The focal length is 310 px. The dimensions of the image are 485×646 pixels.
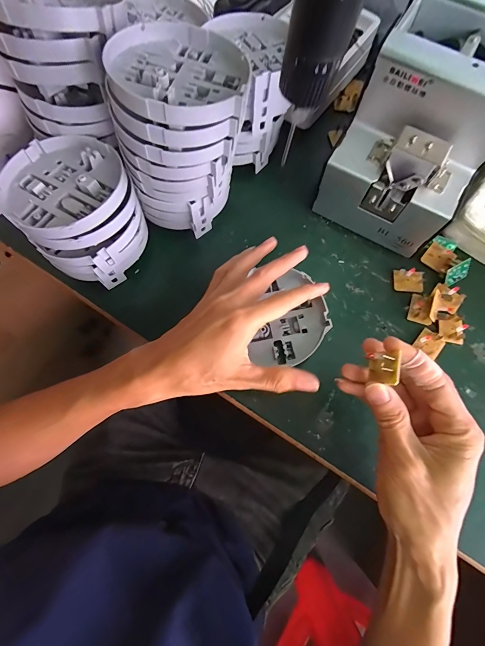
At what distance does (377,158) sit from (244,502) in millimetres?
460

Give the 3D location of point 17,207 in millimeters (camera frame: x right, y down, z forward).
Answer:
(-190, -98, 265)

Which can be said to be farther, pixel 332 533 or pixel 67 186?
pixel 332 533

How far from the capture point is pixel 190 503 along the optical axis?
43.5 cm

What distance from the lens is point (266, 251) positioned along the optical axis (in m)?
0.298

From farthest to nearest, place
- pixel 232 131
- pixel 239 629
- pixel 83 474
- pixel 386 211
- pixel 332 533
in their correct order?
pixel 332 533
pixel 83 474
pixel 239 629
pixel 386 211
pixel 232 131

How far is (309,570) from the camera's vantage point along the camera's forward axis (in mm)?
856

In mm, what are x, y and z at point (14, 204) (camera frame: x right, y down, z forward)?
(-194, -101, 266)

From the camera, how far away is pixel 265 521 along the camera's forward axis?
0.447 m

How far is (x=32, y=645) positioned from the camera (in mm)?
188

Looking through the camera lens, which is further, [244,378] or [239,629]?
[239,629]

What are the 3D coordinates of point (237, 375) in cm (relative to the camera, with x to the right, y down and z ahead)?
(-0.4, 4.2, 24.9)

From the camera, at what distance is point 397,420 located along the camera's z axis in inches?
8.66

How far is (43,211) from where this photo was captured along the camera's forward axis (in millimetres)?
266

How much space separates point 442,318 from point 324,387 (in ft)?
0.473

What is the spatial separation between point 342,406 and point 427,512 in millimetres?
112

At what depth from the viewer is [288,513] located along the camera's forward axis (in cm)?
45.9

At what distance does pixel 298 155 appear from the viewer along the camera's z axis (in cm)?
39.4

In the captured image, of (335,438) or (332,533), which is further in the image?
(332,533)

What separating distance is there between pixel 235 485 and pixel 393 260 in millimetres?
377

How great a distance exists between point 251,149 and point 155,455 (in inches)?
17.19

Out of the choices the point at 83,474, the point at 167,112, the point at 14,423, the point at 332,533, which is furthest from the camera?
the point at 332,533

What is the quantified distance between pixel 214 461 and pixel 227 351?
1.001ft
